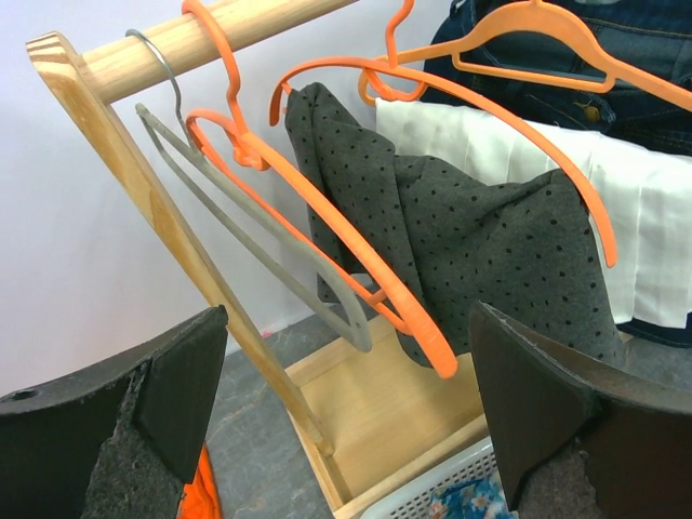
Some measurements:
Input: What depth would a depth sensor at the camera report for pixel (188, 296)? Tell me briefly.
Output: Roughly 67.3cm from the viewpoint.
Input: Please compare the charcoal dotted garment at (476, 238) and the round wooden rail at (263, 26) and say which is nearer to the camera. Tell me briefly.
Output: The round wooden rail is closest.
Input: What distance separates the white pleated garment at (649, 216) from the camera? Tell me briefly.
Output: Depth: 38.7cm.
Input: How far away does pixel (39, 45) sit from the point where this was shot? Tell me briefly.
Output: The depth is 21.6cm.
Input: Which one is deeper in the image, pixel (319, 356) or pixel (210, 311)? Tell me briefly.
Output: Pixel (319, 356) is further.
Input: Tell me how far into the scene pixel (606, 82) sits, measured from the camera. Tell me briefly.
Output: It's about 36.1cm away.
